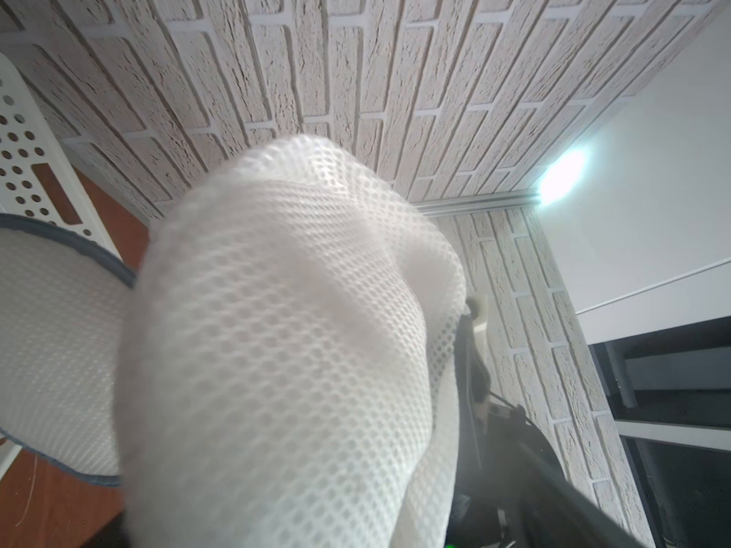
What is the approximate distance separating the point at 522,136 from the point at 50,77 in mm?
742

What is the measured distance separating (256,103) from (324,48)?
0.126 m

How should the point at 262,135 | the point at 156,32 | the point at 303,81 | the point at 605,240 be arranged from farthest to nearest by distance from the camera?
the point at 605,240
the point at 262,135
the point at 303,81
the point at 156,32

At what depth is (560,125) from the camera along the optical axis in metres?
0.617

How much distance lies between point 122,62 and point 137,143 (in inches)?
5.08

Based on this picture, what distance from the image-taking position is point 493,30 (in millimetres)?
424

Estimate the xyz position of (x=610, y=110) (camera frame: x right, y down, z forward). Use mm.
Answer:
(461, -289, 601)

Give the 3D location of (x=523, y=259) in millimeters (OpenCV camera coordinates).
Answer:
(389, -32, 770)

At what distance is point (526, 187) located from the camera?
2.615 ft

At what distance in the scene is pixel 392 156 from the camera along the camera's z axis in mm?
613

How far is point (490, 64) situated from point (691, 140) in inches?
16.14

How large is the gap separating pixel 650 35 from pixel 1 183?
85.7cm

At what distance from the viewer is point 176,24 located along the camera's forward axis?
1.156ft

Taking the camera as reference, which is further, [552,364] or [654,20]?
[552,364]

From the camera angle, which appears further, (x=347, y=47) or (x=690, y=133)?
(x=690, y=133)

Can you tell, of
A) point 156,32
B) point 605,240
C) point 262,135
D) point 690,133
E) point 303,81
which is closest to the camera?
point 156,32

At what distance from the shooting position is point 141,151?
494 millimetres

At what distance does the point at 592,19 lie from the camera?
434 mm

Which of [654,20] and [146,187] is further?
[146,187]

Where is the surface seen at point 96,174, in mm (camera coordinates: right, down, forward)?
(-444, -154, 503)

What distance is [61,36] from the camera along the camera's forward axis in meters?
0.341

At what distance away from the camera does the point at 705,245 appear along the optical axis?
1.984ft

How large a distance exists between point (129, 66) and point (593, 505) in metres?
0.547
